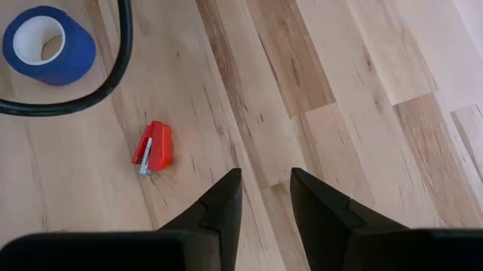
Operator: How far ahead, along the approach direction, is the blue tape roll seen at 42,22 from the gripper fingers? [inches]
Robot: Around 5.2 inches
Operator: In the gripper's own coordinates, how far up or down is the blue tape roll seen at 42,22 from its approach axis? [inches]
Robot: 2.9 inches up
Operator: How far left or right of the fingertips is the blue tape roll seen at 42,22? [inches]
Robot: 7.3 inches to the left
